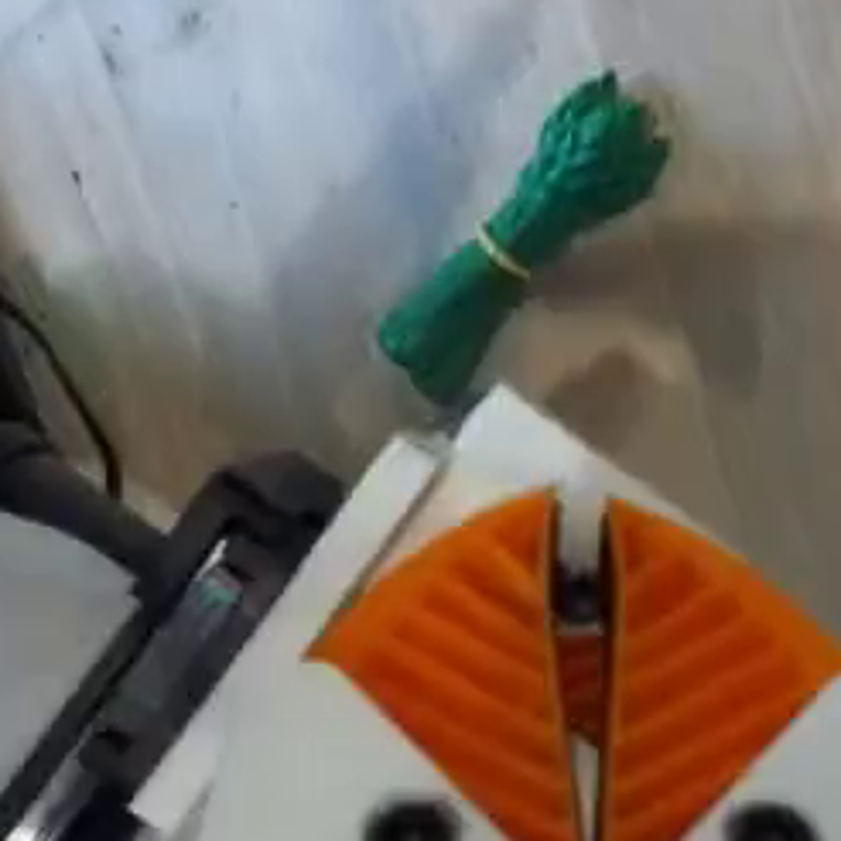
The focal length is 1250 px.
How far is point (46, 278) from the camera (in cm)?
38.3
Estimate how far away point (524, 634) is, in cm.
14.9
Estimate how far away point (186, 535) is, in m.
0.185
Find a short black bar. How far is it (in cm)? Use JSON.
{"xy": [104, 784], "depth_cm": 19.5}
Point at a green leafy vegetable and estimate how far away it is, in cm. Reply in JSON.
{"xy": [517, 213], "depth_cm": 34.0}
